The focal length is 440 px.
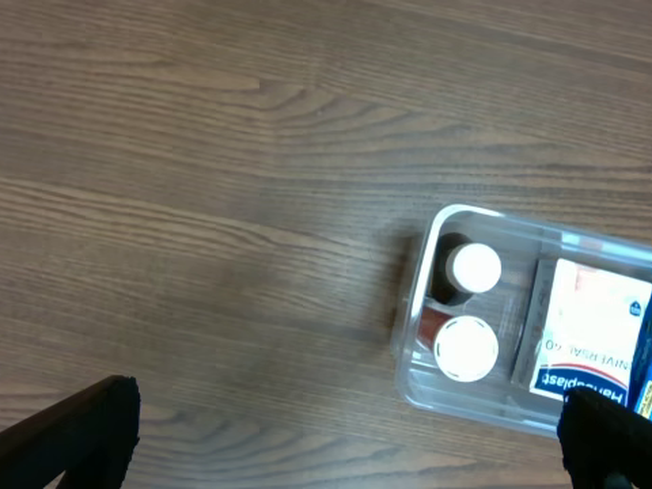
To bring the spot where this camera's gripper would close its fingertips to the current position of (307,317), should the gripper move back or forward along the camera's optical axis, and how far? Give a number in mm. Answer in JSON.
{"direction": "forward", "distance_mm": 273}

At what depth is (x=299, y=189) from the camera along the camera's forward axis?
37.5 cm

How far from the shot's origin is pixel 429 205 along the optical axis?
0.377 metres

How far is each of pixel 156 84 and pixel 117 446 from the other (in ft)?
1.152

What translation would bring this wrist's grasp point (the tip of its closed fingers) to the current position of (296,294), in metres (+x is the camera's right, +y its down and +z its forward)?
(-0.028, 0.007, 0.274)

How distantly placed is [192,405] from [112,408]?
300 millimetres

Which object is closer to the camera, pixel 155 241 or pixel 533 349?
pixel 533 349

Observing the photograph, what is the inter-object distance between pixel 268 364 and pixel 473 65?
1.031 ft

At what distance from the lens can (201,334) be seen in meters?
0.365

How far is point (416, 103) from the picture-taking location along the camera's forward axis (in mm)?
382

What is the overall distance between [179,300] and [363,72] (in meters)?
0.248

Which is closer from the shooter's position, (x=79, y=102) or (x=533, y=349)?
(x=533, y=349)

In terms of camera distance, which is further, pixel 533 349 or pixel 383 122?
pixel 383 122

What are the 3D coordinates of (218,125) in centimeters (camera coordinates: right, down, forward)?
(-9.0, -10.0, 37.7)

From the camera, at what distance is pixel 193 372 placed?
1.192 ft

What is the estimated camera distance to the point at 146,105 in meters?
0.376

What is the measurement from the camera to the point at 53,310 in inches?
14.33

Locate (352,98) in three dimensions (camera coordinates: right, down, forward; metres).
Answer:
(0.023, -0.126, 0.381)

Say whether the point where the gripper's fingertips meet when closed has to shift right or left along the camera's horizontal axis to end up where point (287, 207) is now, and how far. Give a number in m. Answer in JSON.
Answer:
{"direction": "left", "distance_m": 0.036}

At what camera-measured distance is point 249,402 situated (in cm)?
36.3

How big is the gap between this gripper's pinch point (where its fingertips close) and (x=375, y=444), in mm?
301

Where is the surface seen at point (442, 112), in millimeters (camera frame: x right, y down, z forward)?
(102, -116, 382)

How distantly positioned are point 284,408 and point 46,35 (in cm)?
36.8

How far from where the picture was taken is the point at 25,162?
14.60 inches

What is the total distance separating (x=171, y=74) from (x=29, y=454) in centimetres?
36.8
